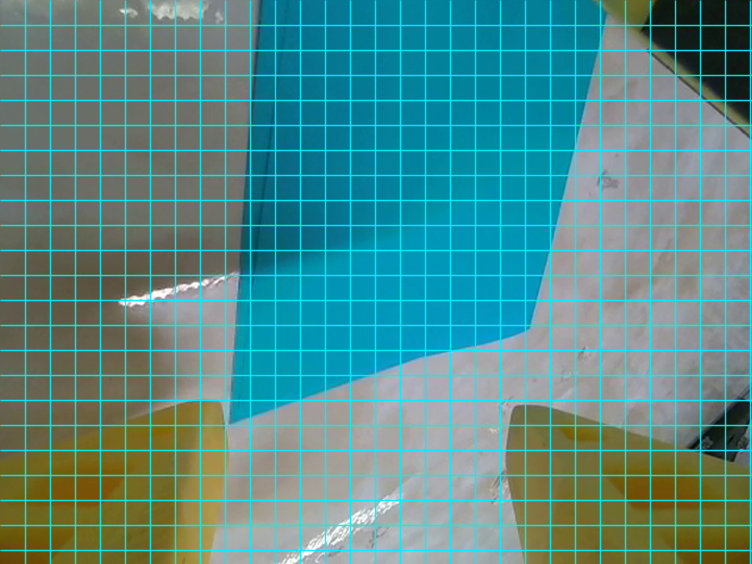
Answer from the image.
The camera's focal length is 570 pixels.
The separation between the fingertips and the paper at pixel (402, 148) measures five centimetres.
